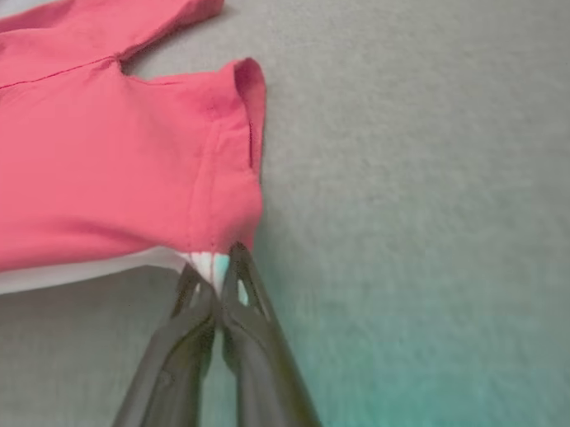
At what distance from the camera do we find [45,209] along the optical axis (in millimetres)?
148

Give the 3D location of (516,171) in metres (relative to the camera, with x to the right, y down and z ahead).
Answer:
(0.078, -0.014, 0.153)

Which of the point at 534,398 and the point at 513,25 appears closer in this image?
the point at 534,398

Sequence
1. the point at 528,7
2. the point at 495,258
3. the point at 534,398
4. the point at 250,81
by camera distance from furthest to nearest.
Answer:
the point at 528,7, the point at 250,81, the point at 495,258, the point at 534,398

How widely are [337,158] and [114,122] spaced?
0.105 meters

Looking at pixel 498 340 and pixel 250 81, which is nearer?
pixel 498 340

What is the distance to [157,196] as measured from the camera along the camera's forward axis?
0.147 metres

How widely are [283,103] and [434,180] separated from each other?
3.03 inches

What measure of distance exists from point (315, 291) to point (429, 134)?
0.262 feet

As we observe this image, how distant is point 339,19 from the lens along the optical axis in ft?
0.793

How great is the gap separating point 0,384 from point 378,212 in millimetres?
145

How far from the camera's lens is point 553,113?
168 millimetres

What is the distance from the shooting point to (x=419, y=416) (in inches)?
4.35

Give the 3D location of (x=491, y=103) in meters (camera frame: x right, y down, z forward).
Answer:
(0.080, -0.043, 0.176)

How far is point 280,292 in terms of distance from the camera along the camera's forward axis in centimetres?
13.5

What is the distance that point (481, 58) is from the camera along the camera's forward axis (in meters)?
0.196

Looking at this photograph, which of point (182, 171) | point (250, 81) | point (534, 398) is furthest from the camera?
point (250, 81)

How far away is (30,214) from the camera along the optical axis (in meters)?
0.148

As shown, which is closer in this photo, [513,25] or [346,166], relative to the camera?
[346,166]

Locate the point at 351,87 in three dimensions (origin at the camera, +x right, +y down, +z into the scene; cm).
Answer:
(3.0, -5.7, 19.4)

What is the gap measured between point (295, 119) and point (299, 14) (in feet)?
0.346

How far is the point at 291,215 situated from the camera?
0.499ft

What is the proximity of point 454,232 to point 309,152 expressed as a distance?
0.203 ft
